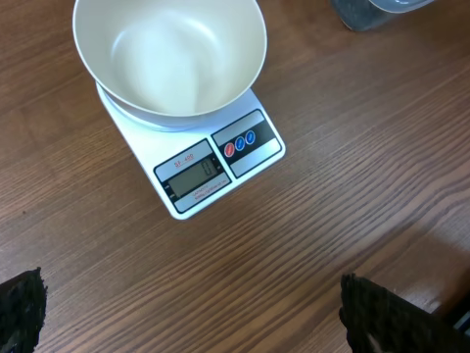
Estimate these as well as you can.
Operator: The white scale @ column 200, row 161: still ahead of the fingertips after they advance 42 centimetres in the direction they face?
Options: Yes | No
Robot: No
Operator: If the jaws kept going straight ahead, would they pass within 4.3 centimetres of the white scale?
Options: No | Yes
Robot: No
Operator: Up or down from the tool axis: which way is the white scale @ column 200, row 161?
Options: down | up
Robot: down
